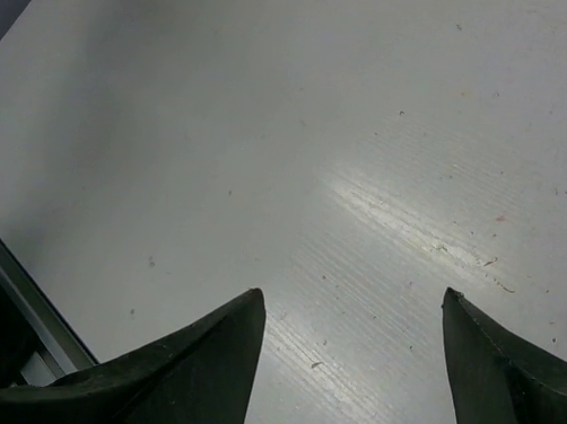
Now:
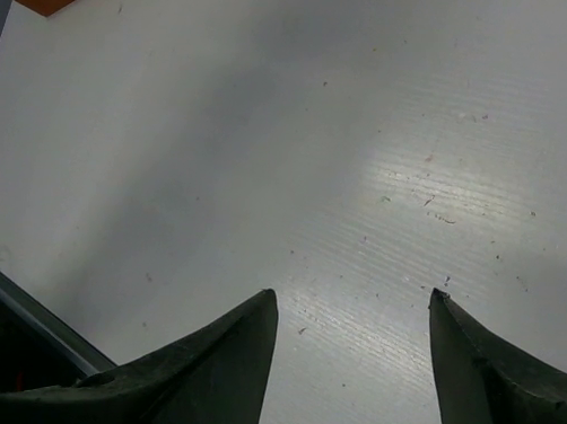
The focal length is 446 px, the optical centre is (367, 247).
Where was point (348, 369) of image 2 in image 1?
[359, 420]
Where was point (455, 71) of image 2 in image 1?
[545, 138]
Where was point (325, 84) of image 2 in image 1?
[401, 113]
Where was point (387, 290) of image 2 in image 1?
[424, 345]
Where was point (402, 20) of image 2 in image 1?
[498, 73]
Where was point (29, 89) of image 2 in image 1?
[68, 31]
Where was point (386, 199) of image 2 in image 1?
[443, 248]
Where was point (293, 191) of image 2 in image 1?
[340, 213]
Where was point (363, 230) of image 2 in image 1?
[409, 274]
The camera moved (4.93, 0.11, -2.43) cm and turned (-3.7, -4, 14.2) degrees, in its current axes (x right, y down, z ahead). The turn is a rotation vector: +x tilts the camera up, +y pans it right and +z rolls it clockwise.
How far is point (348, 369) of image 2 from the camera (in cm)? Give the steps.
Match in image 1: (359, 420)
Lens distortion: small
With the camera's turn undone = (359, 420) rotated by (3.7, 4, -14.2) degrees = (428, 382)
Parallax in x = 428 - 348 = 80 px
Pixels from centre = 428 - 367 = 61 px
Depth = (focal length * move right - pixels from centre * move ahead) / parallax = (446 * 4.93 - 61 * (-2.43)) / 80 = (2198.78 - (-148.23)) / 80 = 2347.01 / 80 = 29.3 cm
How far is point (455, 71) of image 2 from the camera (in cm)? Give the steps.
Match in image 1: (545, 138)
Lens distortion: small
With the camera's turn undone = (545, 138) rotated by (3.7, 4, -14.2) degrees = (548, 57)
Parallax in x = 548 - 455 = 93 px
Pixels from centre = 548 - 367 = 181 px
Depth = (focal length * move right - pixels from centre * move ahead) / parallax = (446 * 4.93 - 181 * (-2.43)) / 93 = (2198.78 - (-439.83)) / 93 = 2638.61 / 93 = 28.4 cm
